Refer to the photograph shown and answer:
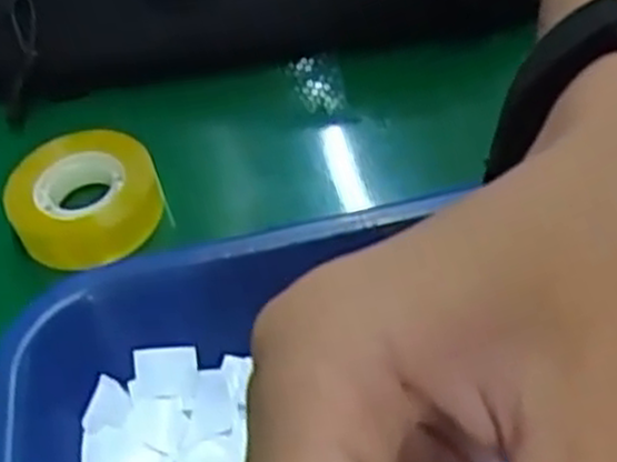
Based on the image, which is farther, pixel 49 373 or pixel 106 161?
pixel 106 161

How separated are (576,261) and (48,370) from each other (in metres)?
0.186

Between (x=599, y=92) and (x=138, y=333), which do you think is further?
(x=138, y=333)

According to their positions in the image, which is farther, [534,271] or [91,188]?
[91,188]

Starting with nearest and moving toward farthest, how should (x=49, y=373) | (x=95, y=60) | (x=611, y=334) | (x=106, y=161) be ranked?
(x=611, y=334)
(x=49, y=373)
(x=106, y=161)
(x=95, y=60)

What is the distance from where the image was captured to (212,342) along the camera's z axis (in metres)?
0.288

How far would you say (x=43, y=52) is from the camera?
38.6 centimetres

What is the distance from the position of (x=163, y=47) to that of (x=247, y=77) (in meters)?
0.040

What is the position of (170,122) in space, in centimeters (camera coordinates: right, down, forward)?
(-6.6, -5.2, 41.7)

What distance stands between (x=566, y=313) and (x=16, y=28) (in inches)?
12.68

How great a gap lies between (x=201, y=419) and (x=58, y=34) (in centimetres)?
20.0

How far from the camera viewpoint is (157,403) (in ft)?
0.917

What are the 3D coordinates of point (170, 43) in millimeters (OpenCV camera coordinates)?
(-63, -85, 398)

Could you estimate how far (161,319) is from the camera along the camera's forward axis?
285mm

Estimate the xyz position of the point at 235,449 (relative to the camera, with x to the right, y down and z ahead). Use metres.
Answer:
(-0.022, 0.066, 0.264)

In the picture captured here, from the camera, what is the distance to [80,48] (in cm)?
39.1

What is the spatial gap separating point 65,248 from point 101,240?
0.046 feet

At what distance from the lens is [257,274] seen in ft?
0.934

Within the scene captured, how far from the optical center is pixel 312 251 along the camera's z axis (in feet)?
0.937

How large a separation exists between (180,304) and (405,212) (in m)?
0.080

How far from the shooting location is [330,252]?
11.29 inches

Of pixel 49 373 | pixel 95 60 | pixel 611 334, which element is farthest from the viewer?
pixel 95 60

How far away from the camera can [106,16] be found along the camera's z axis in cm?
39.4
